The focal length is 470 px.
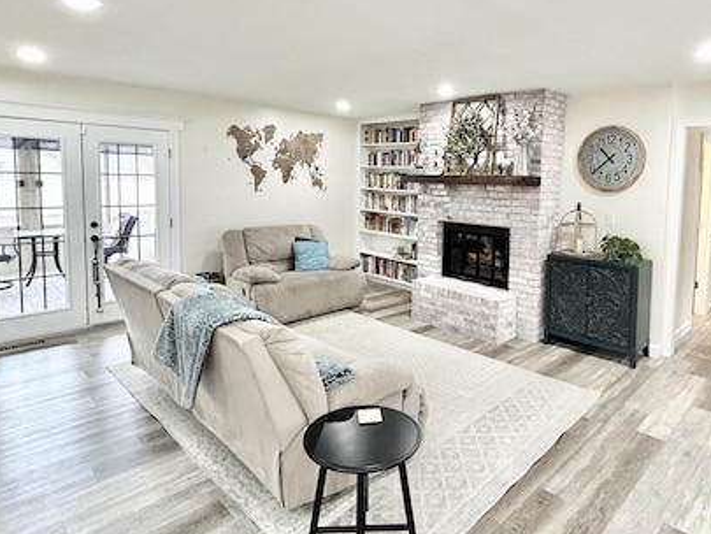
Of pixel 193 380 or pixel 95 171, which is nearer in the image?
pixel 193 380

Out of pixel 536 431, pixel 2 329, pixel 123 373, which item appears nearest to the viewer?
pixel 536 431

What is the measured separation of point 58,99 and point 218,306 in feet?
11.0

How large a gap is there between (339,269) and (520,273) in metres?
2.08

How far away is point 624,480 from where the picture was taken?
2.48 m

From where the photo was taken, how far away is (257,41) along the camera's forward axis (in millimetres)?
3051

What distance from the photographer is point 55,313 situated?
196 inches

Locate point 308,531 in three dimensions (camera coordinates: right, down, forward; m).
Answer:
(-0.18, 1.14, 2.27)

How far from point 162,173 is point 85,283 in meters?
1.31

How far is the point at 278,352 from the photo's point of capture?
2239 mm

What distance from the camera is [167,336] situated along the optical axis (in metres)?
2.83

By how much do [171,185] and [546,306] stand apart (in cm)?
412

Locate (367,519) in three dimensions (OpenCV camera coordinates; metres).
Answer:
(0.08, 1.14, 2.33)

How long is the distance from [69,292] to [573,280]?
15.7 feet

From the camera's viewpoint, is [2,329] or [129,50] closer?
[129,50]

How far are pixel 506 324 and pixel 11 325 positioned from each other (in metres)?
4.53

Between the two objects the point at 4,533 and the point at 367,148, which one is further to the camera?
the point at 367,148

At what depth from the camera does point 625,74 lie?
3.39 metres

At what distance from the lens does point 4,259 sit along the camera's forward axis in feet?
15.3

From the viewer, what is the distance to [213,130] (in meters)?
5.50

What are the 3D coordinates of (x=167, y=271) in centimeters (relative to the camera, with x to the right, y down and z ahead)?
(-124, 0, 342)

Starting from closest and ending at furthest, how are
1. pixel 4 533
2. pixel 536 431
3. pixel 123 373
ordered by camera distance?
1. pixel 4 533
2. pixel 536 431
3. pixel 123 373

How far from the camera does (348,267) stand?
18.4 feet
